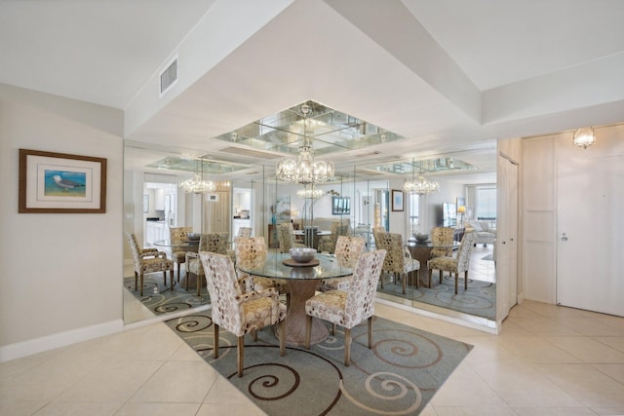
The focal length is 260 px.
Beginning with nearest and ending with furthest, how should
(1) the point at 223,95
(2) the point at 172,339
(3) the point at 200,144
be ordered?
1. (1) the point at 223,95
2. (2) the point at 172,339
3. (3) the point at 200,144

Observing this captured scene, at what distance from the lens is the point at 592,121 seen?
99.0 inches

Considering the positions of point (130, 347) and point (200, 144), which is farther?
point (200, 144)

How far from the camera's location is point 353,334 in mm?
3057

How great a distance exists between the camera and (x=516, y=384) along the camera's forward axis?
2.21 meters

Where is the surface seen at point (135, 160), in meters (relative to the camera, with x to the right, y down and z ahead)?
(-2.25, -0.61, 3.37)

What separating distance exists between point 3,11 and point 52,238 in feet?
6.82

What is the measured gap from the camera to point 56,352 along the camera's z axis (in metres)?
2.70

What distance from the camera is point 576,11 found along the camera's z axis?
5.40ft

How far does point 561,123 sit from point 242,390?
3.77m

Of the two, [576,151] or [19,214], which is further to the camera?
[576,151]

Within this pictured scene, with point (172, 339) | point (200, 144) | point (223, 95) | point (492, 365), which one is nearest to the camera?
point (223, 95)

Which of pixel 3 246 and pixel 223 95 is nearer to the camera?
pixel 223 95

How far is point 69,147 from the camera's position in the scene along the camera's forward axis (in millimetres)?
2906

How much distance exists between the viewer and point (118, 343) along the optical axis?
289cm

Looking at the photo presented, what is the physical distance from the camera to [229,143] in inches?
145

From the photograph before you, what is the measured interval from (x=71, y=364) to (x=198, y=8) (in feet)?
10.6

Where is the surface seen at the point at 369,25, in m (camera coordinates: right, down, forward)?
(0.29, -0.94, 1.36)

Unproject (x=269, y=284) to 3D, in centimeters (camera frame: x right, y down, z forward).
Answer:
(-55, 100, 344)

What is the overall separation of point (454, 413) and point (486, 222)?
2.63m

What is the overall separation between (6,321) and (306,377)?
294 cm

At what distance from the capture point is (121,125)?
323cm

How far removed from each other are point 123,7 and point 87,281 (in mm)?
2838
